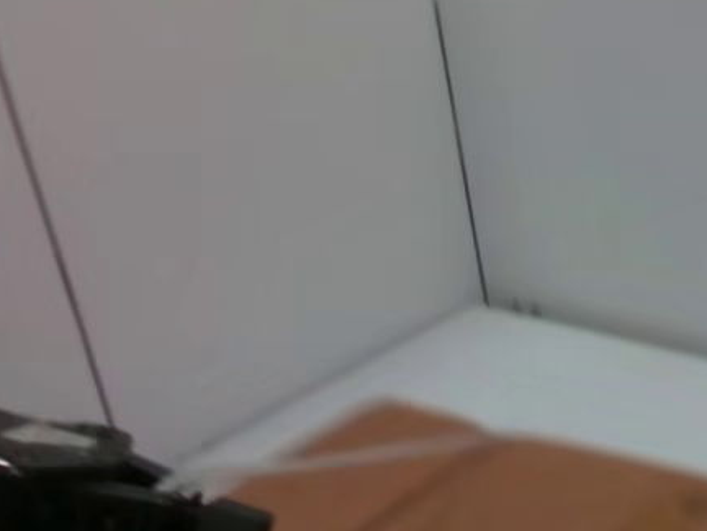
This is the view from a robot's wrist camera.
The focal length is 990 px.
The distance between the lens and the spot at (282,125) is 0.846 meters.
From the viewpoint of this photo, the spot at (498,390) is 0.821 meters away.
Measured from the camera, the spot at (218,197) is 0.822 meters away.
Along the camera's viewing axis, the spot at (571,467) is 0.675 meters out.
